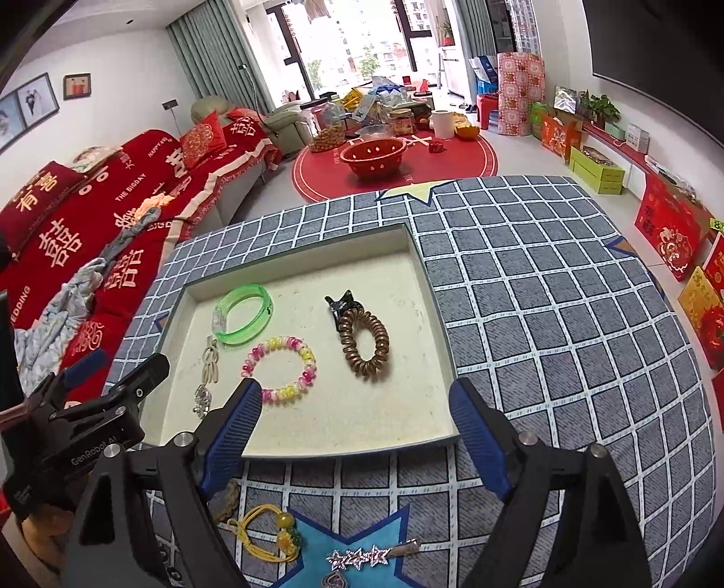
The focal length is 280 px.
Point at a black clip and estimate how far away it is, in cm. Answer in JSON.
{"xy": [345, 303], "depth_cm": 24.1}
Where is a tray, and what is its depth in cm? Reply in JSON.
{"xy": [345, 415], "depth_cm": 19.7}
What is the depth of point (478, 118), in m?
2.002
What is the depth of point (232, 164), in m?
1.427
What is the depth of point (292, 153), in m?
2.172
